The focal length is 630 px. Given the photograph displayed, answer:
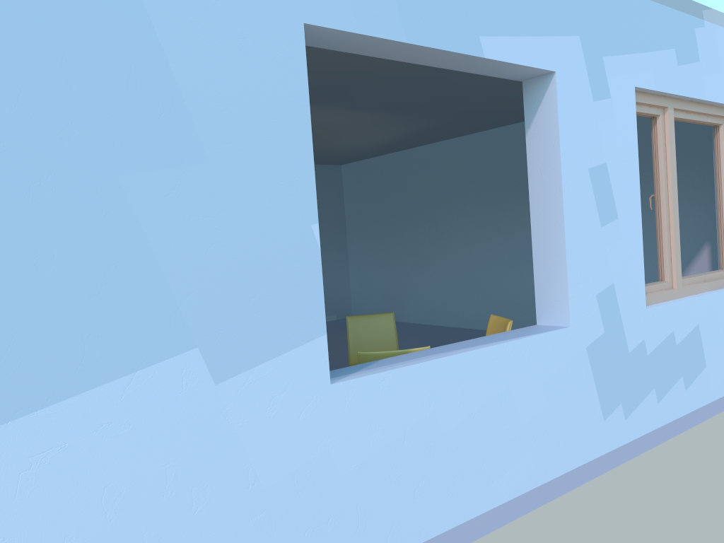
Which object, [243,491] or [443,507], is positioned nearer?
[243,491]

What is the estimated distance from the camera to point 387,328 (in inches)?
174

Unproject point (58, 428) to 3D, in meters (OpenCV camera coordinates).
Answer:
(-0.81, 0.42, 1.67)

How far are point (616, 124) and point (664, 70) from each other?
2.23 feet

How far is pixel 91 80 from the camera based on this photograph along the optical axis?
1.73 m

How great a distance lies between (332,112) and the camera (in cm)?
615

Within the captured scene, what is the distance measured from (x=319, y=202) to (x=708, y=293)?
663cm

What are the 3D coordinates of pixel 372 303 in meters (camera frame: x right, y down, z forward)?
(0.17, 0.51, 9.84)

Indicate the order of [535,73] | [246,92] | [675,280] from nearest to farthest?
[246,92]
[535,73]
[675,280]

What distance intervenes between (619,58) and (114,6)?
8.95ft

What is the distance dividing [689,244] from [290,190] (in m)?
4.95

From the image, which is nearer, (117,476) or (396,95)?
(117,476)

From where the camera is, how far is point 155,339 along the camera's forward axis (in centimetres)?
184

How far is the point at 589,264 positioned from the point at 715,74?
200cm

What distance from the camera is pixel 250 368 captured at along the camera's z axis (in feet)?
6.65

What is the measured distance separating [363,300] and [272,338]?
7.98m

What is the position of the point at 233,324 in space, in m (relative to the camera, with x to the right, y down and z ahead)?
(-0.41, 0.17, 1.99)

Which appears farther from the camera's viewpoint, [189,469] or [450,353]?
[450,353]

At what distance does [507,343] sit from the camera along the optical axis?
111 inches

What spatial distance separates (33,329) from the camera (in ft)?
5.37

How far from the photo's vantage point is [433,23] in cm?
256

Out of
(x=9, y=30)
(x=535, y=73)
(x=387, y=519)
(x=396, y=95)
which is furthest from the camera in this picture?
(x=396, y=95)

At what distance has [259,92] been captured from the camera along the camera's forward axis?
2057 millimetres
